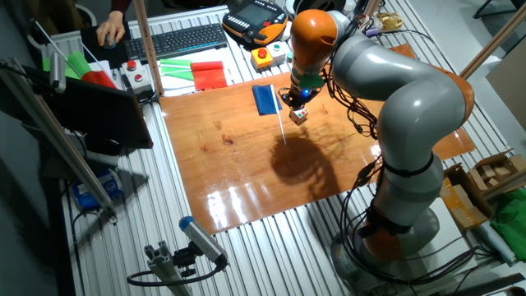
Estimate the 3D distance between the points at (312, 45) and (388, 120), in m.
0.342
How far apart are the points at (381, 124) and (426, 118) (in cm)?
8.6
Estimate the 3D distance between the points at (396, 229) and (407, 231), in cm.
2.6
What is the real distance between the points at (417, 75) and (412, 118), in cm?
14.2
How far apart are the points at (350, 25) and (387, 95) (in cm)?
25.7
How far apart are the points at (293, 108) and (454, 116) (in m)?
0.674
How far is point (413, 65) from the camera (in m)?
0.830
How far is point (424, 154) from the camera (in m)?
0.777
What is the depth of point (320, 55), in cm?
102.9
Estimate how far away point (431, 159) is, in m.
0.804
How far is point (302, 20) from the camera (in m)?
0.978
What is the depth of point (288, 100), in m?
1.288
